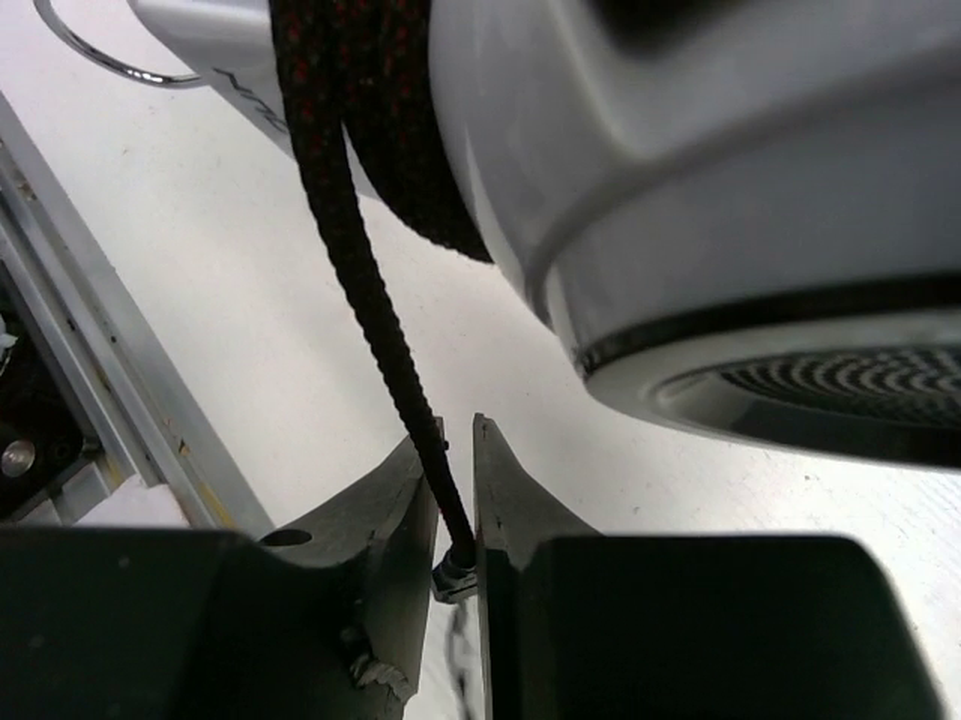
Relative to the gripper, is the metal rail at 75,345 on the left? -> yes
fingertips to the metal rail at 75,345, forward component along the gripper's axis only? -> 0.14 m
